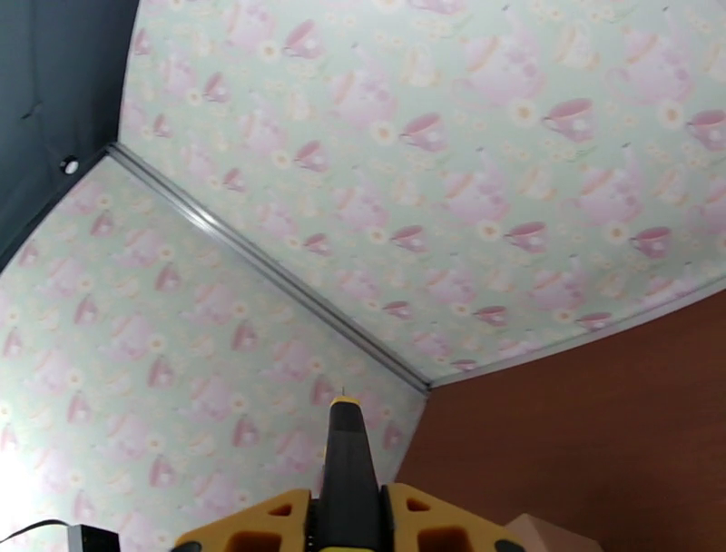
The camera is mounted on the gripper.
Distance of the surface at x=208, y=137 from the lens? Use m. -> 0.615m
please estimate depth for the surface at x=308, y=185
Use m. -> 0.614m
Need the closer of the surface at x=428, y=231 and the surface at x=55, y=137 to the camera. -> the surface at x=428, y=231
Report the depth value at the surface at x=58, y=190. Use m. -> 2.686m
